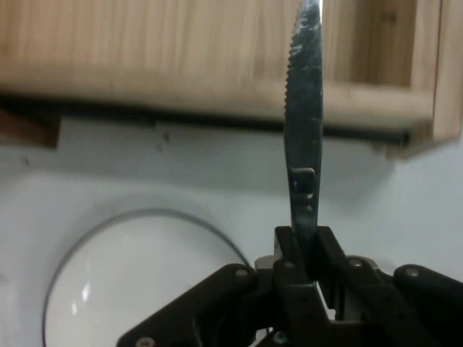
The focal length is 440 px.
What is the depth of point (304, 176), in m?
0.171
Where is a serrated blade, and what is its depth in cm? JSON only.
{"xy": [304, 109], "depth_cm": 16.7}
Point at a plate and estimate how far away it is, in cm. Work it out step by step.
Position in the image: (137, 275)
Endpoints: (43, 323), (208, 223)
Span in pixels = sqrt((208 - 43)**2 + (323 - 223)**2) = 193 px
True span ~ 15.1 cm
Distance from the camera = focal length * true span / span in pixels = 440 * 15.1 / 193 = 34.4 cm
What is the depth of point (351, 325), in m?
0.104
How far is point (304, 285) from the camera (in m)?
0.119
